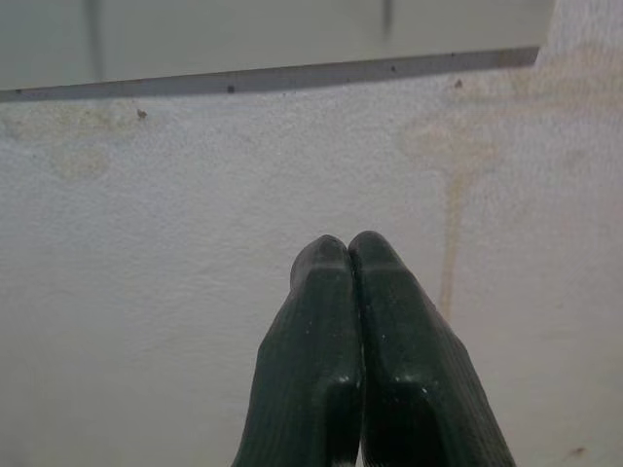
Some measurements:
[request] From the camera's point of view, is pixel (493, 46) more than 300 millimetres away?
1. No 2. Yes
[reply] 1
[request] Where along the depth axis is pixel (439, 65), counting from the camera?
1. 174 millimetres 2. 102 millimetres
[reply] 1
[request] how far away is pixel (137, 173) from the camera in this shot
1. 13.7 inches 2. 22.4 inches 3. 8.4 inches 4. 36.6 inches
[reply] 3
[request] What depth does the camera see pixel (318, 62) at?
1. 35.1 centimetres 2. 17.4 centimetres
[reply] 2
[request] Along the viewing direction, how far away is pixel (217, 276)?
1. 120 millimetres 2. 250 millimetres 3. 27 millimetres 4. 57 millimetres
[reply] 2
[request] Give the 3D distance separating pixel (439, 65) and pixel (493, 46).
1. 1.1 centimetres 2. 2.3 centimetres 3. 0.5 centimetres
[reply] 2
